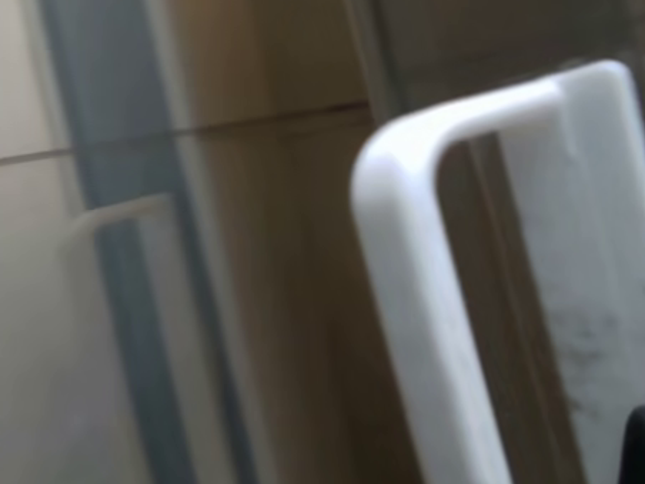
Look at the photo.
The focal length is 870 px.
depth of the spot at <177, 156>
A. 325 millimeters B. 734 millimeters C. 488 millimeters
A

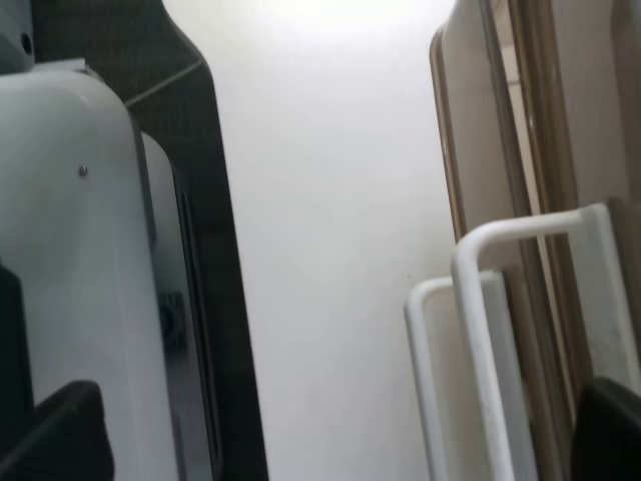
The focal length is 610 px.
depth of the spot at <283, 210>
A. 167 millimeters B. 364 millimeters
B

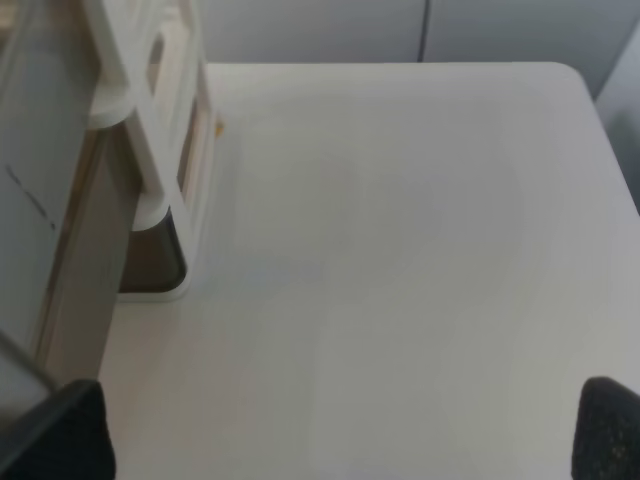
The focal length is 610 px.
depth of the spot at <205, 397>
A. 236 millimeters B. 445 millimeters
B

